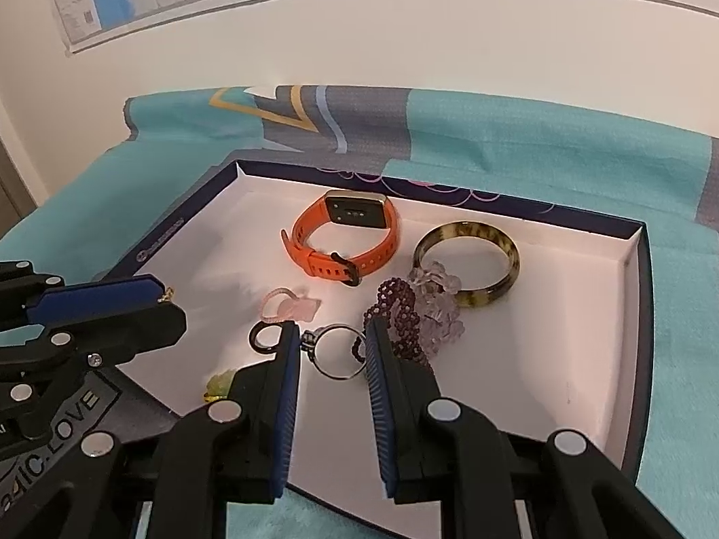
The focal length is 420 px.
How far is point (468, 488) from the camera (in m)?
0.057
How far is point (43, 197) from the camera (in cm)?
121.8
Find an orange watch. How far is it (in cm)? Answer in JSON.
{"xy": [341, 206], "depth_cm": 27.2}
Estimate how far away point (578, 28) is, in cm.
23.4
